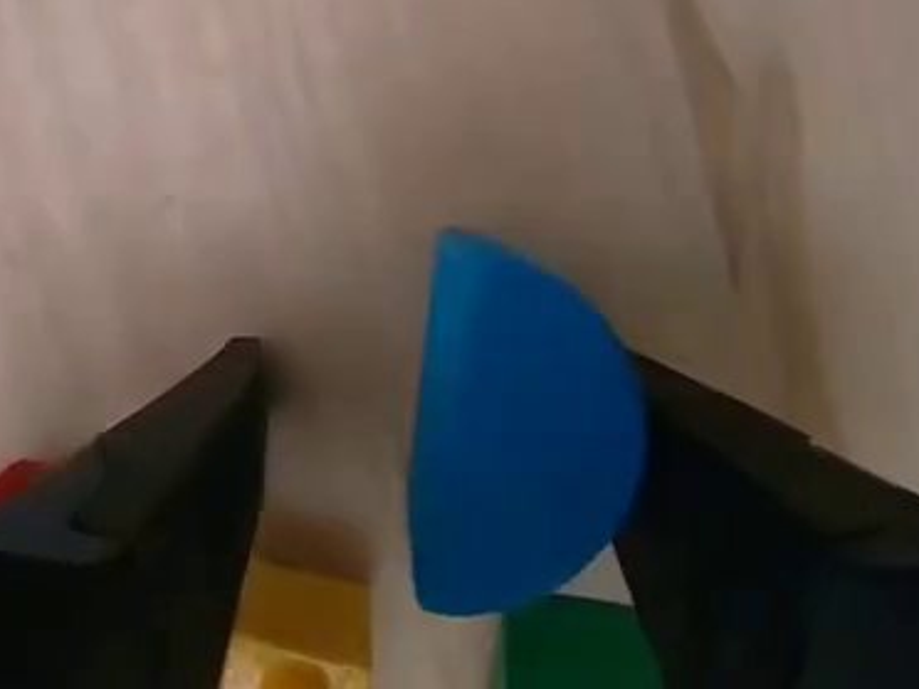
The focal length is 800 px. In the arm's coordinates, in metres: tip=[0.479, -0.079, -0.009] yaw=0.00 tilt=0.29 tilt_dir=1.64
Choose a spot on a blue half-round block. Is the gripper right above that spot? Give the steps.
Blue half-round block: at (522, 428)
Spot straight below the gripper: (424, 391)
Offset right in the image: about 0.008 m
Offset up in the image: about 0.003 m
Image right, in the arm's axes = (cos(yaw), sin(yaw)) = (cos(0.00), sin(0.00)) = (1.000, 0.000)
Image up, in the arm's axes = (-sin(yaw), cos(yaw)) = (0.000, 1.000)
Move = offset right * image right + offset up * image up = 0.008 * (1.000, 0.000) + 0.003 * (0.000, 1.000) = (0.008, 0.003) m
New position = tip + move = (0.479, -0.079) + (0.008, 0.003) = (0.487, -0.076) m
Distance to move = sqrt(0.008^2 + 0.003^2) = 0.009 m
Lined up (within 0.02 m)? 0.009 < 0.02, so yes
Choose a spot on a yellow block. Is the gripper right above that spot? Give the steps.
Yellow block: at (297, 628)
Spot straight below the gripper: (424, 391)
Offset right in the image: about -0.016 m
Offset up in the image: about -0.025 m
Image right, in the arm's axes = (cos(yaw), sin(yaw)) = (cos(0.00), sin(0.00)) = (1.000, 0.000)
Image up, in the arm's axes = (-sin(yaw), cos(yaw)) = (0.000, 1.000)
Move = offset right * image right + offset up * image up = -0.016 * (1.000, 0.000) + (-0.025) * (0.000, 1.000) = (-0.016, -0.025) m
New position = tip + move = (0.479, -0.079) + (-0.016, -0.025) = (0.463, -0.104) m
Distance to move = sqrt((-0.016)^2 + (-0.025)^2) = 0.030 m
Lined up (within 0.02 m)? 0.030 >= 0.02, so no
